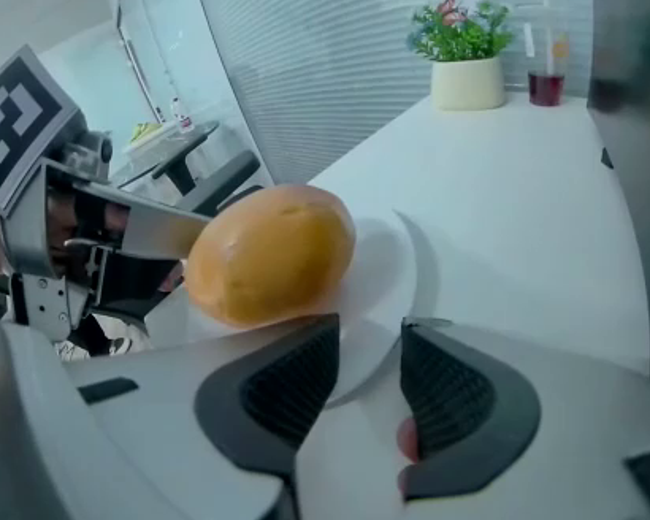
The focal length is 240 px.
The food seen at column 270, row 256 is how far from the camera?
~109 millimetres.
Between pixel column 186, row 183 and pixel column 424, row 178, which is nearer the lens?
Pixel column 424, row 178.
distance camera pixel column 512, row 260
~119 millimetres.
how far is pixel column 573, row 303 from pixel column 186, row 183 in real life
~1017 millimetres.
Depth to pixel column 181, row 308, please.
~188 millimetres.
In terms of distance to the camera, which is greater: pixel column 520, row 232 or pixel column 573, row 303?
Pixel column 520, row 232.
Using depth, how far is pixel column 512, row 260 from pixel column 168, row 99?
~2700 millimetres.
